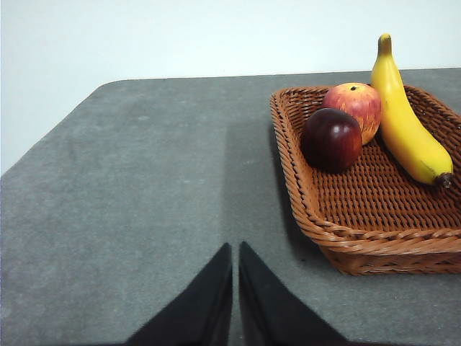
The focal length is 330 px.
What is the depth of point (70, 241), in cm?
29.2
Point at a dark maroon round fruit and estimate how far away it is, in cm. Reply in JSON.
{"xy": [331, 139], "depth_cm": 32.5}
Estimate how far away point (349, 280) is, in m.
0.248
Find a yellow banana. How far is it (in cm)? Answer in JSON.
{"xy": [403, 122], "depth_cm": 35.2}
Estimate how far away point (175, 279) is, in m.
0.254
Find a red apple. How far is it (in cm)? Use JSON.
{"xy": [353, 108], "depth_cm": 35.9}
